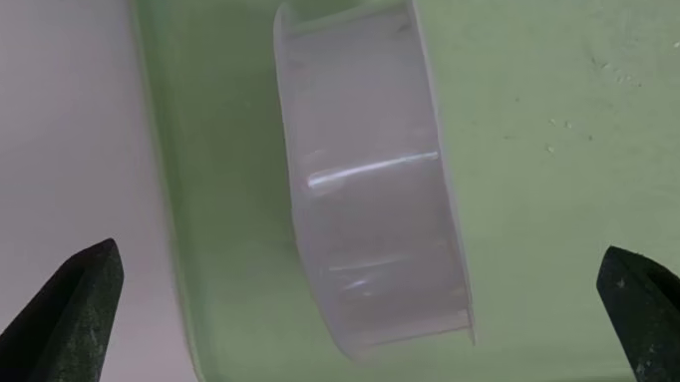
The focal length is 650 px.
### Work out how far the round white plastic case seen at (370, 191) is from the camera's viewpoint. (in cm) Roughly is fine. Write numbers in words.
Fourteen centimetres

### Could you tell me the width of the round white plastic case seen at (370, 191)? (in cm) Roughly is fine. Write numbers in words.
Three centimetres

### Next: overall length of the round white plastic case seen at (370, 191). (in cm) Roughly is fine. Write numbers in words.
Eight centimetres

